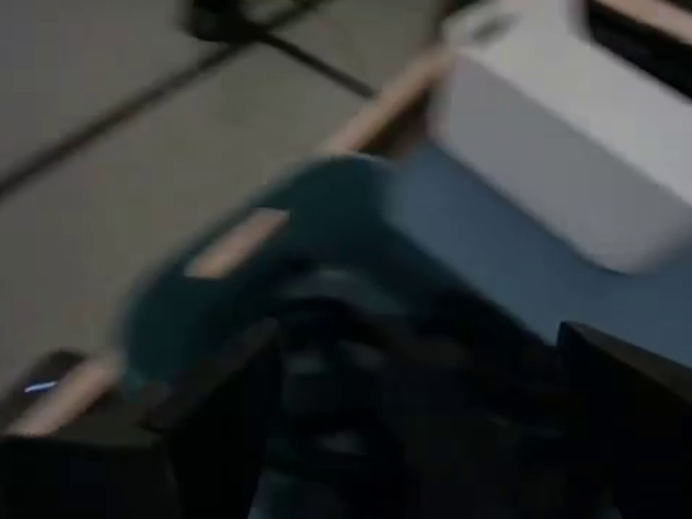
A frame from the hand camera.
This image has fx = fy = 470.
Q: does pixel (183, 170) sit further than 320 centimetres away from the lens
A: No.
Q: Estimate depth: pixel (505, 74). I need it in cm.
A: Maybe 27.1 centimetres.
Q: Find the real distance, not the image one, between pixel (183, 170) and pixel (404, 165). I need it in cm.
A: Just about 119.0 centimetres.
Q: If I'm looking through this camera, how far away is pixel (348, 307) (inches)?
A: About 9.4 inches from the camera.
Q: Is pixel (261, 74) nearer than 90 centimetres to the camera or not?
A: No.
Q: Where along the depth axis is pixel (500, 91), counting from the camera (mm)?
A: I'd estimate 278 millimetres.
